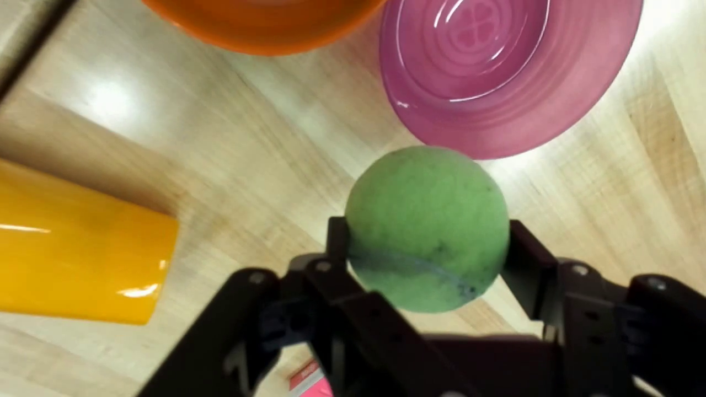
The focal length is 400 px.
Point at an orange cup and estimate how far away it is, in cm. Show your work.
Position in the image: (83, 248)
Opposite edges: (77, 318), (89, 189)
Span in pixels = sqrt((89 - 77)**2 + (318 - 189)**2) = 130 px
Real span ~ 6.8 cm
Depth = focal length * real span / span in pixels = 400 * 6.8 / 130 = 20.9 cm
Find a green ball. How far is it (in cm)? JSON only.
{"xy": [427, 220], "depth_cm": 12.9}
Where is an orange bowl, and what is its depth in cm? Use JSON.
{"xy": [265, 44], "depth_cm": 15.7}
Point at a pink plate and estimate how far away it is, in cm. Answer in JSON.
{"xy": [524, 130], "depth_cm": 21.4}
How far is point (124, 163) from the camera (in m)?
0.24
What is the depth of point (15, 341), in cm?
30.5
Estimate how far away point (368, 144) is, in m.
0.25
